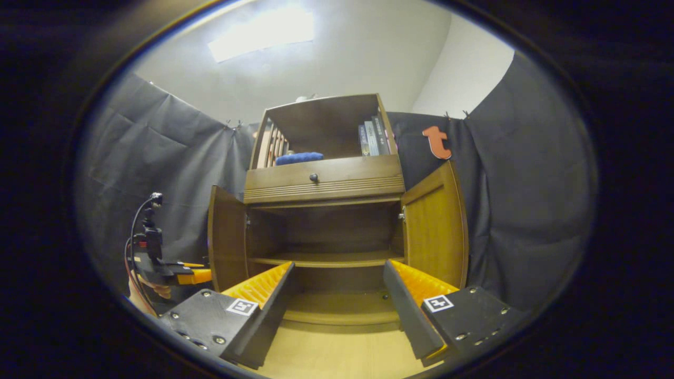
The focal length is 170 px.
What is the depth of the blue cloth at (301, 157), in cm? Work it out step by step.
True size ≈ 18.0 cm
Edges: (275, 161), (323, 154)
Size in the image = √((323 − 275)² + (161 − 154)²) = 49 px
Depth = focal length × true size / size in the image = 170 × 18.0 / 49 = 62.4 cm
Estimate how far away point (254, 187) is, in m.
0.498
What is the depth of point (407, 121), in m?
1.022
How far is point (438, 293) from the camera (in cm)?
7.6
